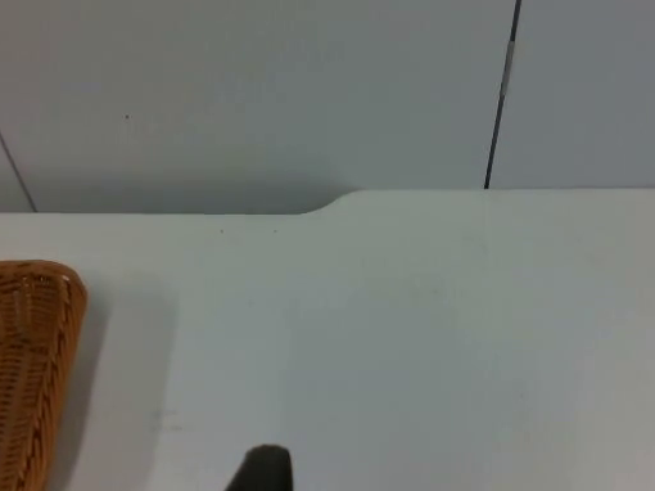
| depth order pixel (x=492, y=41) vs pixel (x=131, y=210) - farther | Pixel (x=131, y=210) |
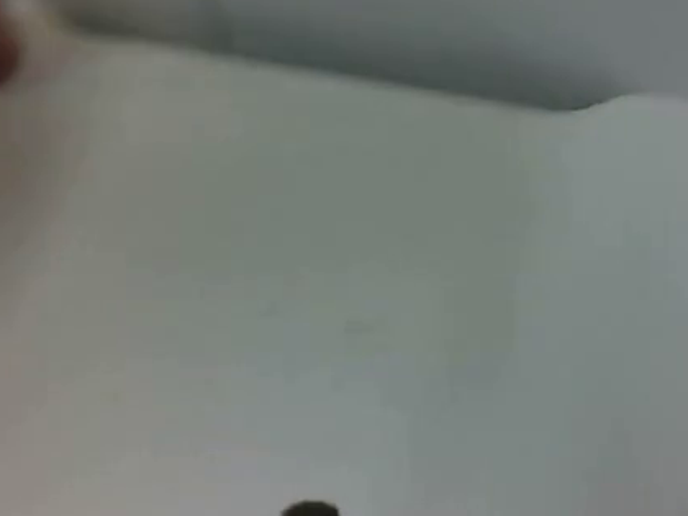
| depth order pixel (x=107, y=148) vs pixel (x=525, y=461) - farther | Pixel (x=107, y=148) |
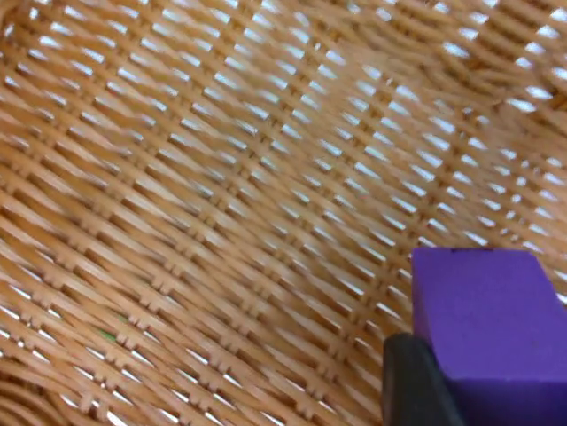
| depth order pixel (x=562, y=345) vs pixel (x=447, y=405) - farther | Pixel (x=562, y=345) |
